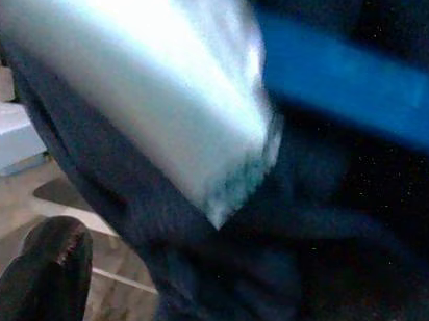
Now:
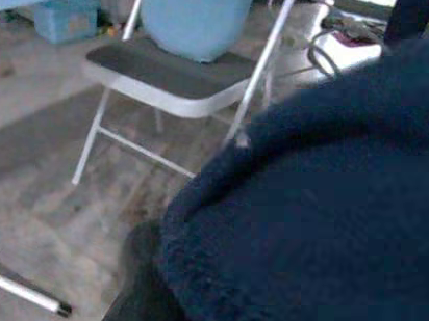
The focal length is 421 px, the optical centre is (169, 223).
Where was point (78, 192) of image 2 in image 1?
out of view
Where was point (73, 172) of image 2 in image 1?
hidden
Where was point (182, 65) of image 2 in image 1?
hidden
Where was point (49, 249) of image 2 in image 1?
out of view
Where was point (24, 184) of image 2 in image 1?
out of view
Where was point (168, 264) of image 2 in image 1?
on the gripper
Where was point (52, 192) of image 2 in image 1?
out of view
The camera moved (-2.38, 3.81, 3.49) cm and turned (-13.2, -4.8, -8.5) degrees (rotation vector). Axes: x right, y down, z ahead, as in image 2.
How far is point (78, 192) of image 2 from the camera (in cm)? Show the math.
Match in image 1: out of view, so can't triangulate
Estimated depth ≈ 118.5 cm
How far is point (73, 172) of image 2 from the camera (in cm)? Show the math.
Match in image 1: hidden, so can't triangulate
Estimated depth ≈ 124.3 cm
